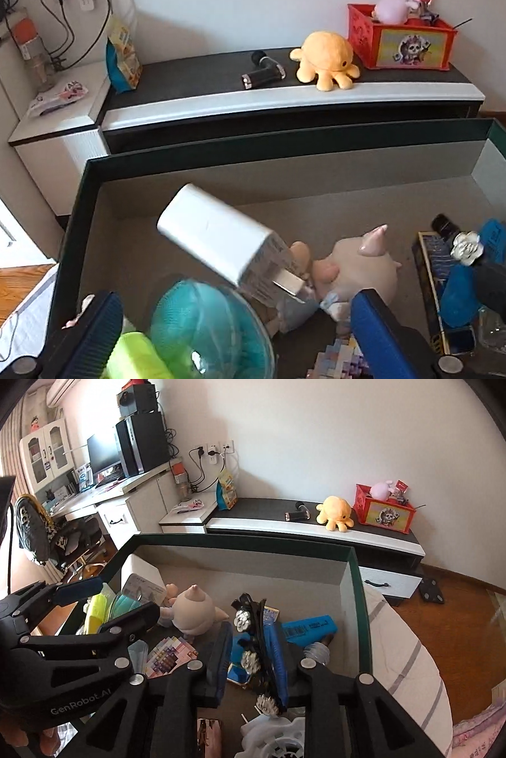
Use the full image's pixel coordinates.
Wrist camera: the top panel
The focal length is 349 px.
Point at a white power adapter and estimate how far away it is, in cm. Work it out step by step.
Pixel: (225, 245)
Opposite edges: (216, 273), (255, 221)
Size in the image = sqrt((255 - 216)^2 + (273 - 221)^2) = 65 px
Actual size: about 2.3 cm
Depth = focal length * actual size / size in the image = 349 * 2.3 / 65 = 12.3 cm
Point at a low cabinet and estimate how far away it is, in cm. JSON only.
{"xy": [287, 94], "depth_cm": 88.4}
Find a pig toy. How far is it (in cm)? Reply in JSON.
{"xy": [361, 264], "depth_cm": 13.7}
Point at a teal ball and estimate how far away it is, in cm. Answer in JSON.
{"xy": [208, 338], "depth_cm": 12.4}
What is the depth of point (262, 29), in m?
1.073
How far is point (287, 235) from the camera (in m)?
0.209
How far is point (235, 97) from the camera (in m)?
0.897
